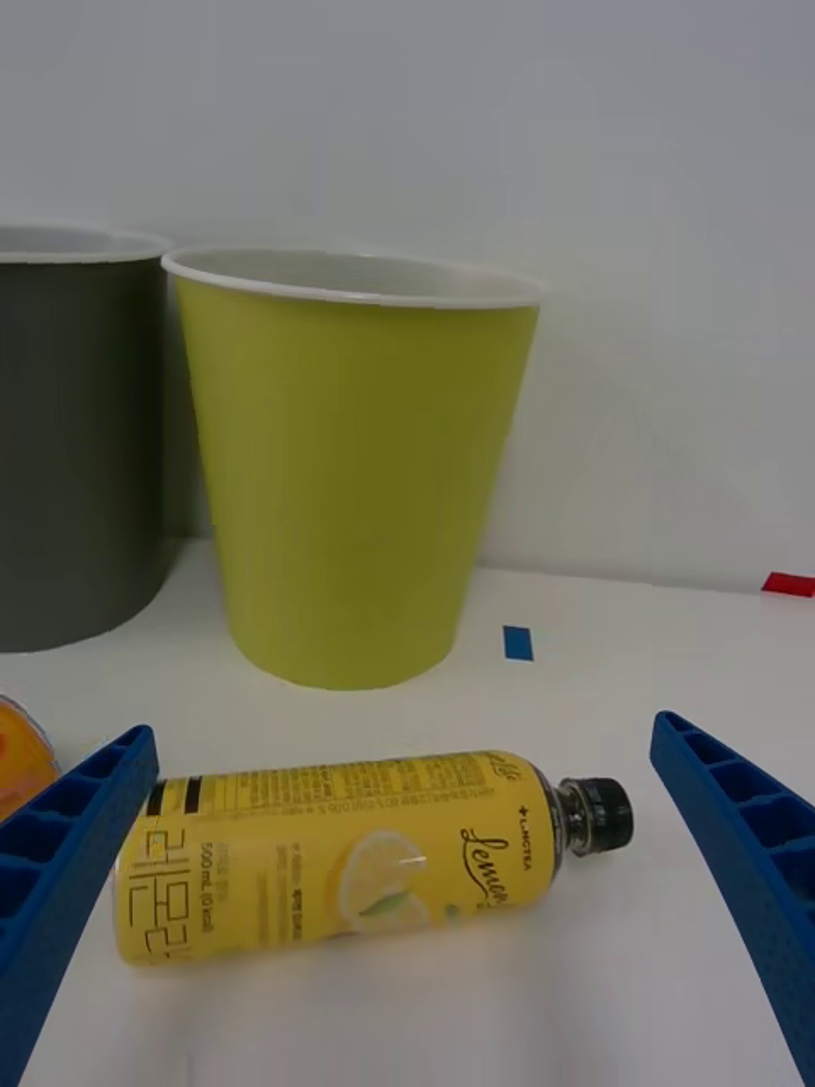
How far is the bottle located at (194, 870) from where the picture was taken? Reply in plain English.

The bottle located at (194, 870) lies at roughly 22.8 centimetres from the camera.

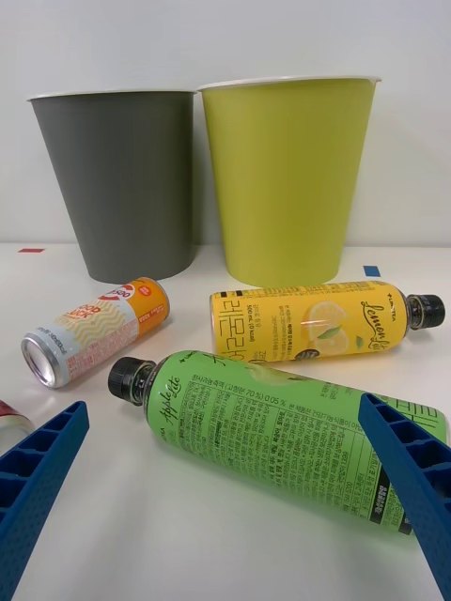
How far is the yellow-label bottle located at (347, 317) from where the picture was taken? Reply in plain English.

The yellow-label bottle located at (347, 317) lies at roughly 30.0 centimetres from the camera.

